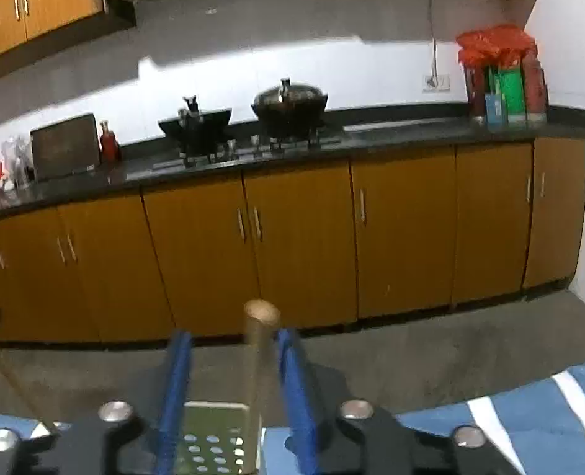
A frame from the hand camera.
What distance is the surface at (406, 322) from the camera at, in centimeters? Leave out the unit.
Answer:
157.6
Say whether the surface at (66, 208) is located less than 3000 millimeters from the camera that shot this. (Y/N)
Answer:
Y
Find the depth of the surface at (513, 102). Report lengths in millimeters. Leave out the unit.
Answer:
1549
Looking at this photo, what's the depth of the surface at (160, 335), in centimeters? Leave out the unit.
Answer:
152.7
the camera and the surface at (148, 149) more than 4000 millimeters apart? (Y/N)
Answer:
N
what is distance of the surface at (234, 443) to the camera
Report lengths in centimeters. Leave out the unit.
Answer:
23.3
